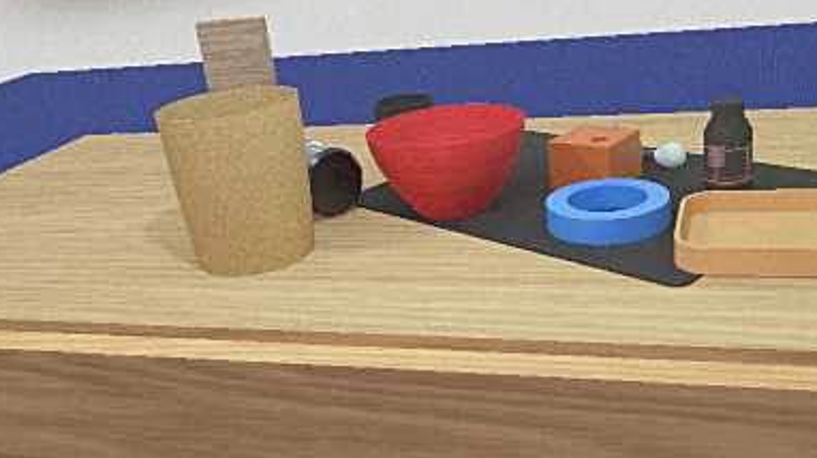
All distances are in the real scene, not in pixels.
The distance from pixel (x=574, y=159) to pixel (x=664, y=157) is 10.6 centimetres.
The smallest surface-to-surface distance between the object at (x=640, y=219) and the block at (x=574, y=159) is 1.6 centimetres.
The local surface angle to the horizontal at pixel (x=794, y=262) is 90 degrees.
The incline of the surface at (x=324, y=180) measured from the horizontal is 90 degrees.
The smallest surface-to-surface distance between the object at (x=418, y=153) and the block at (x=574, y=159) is 3.2 centimetres.
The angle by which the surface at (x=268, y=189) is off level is 86 degrees.
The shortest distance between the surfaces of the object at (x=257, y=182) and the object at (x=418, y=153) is 6.3 centimetres.
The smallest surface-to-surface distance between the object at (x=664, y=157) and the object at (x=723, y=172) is 6.9 centimetres.
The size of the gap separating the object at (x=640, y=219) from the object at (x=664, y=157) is 9.6 centimetres.
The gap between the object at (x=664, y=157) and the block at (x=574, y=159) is 1.8 centimetres.
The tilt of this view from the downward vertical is 70 degrees.
